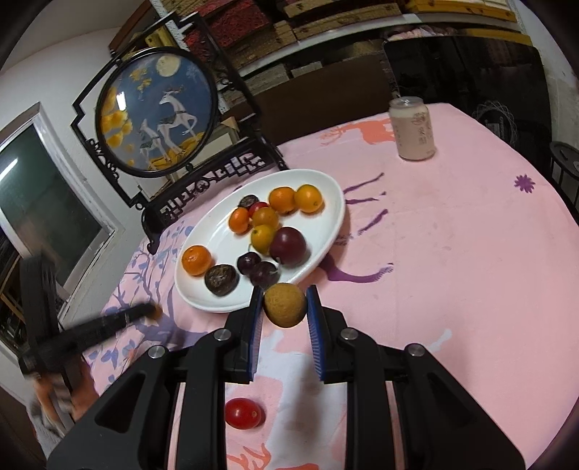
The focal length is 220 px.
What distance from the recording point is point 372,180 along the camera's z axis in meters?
0.30

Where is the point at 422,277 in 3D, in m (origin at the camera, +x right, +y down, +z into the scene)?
(0.120, 0.037, 0.168)

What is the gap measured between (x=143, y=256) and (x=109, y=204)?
3.065 ft

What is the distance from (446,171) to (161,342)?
0.46m

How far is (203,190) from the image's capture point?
50.0 centimetres

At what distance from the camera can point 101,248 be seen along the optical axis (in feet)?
3.42

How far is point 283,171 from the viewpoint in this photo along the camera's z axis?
364mm

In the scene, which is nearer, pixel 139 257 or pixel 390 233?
pixel 390 233

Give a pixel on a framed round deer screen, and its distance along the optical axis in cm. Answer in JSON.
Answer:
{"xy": [159, 109], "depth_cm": 36.4}

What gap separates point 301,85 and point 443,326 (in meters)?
1.12

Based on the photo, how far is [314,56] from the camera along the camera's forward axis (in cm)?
84.9

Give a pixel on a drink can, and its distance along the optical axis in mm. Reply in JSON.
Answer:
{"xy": [414, 128], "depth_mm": 249}

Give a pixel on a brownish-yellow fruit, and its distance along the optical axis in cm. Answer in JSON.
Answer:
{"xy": [285, 304], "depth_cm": 10.9}

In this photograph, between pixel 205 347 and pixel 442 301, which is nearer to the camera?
pixel 205 347

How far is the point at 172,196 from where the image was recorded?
489 mm

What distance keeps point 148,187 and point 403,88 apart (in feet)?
5.28

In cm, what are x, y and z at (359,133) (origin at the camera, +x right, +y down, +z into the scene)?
(15.9, -22.6, 43.3)

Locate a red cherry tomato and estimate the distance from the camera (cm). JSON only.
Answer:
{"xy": [243, 413], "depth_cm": 13.0}

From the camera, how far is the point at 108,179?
16.36 inches

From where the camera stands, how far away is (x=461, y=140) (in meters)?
0.26

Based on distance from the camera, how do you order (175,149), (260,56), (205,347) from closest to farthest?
1. (205,347)
2. (175,149)
3. (260,56)
